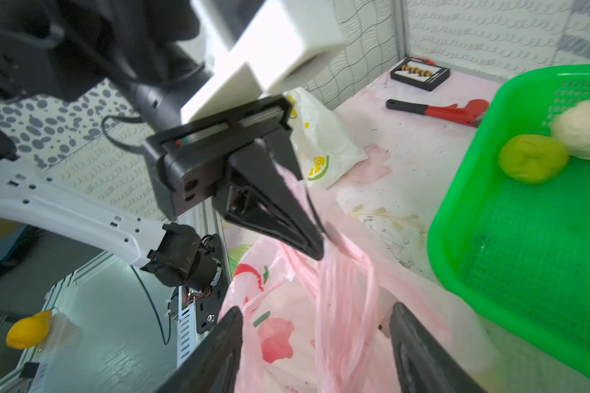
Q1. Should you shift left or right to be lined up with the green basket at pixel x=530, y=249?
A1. right

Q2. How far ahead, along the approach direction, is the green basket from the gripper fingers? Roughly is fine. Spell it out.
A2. seventeen centimetres

